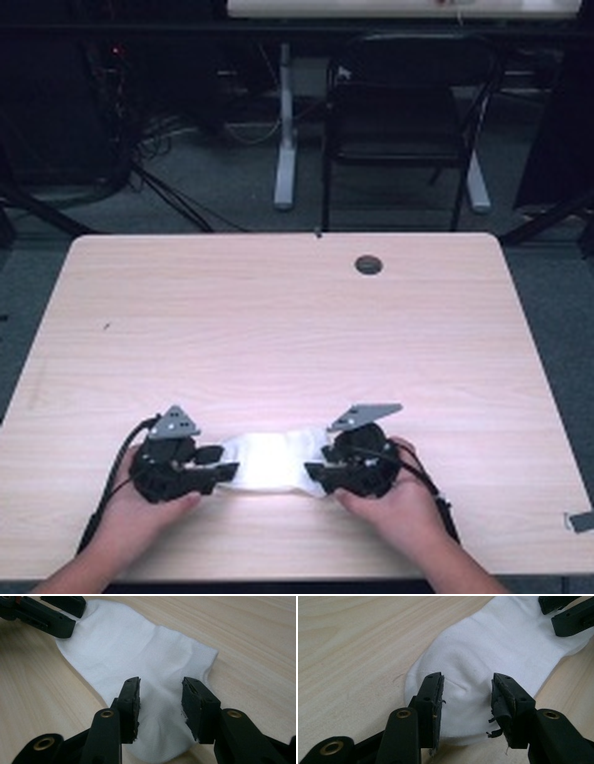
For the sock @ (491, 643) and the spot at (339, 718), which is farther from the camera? The sock @ (491, 643)
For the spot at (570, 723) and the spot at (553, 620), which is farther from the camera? The spot at (553, 620)
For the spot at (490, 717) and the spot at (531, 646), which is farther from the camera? The spot at (531, 646)
